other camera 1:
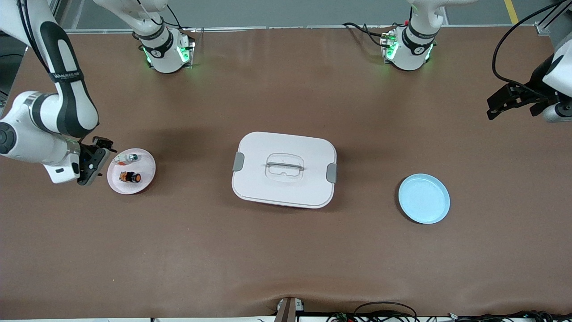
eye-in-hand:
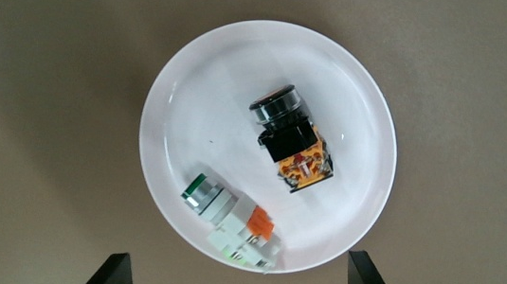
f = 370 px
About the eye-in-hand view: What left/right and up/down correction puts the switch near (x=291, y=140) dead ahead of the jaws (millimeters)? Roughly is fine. About 30 mm to the right and 40 mm up.
